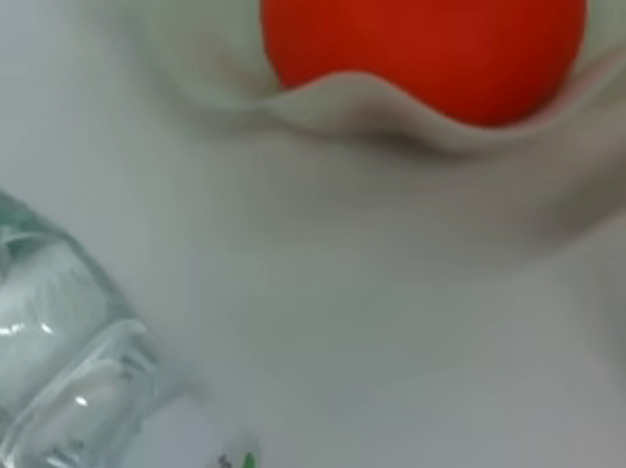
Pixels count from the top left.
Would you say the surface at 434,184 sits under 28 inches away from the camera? Yes
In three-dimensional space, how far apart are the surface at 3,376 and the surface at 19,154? 4.8 inches
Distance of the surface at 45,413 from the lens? 12.1 inches
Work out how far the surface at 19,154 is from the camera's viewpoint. 16.3 inches
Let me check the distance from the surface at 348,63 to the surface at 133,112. 3.2 inches
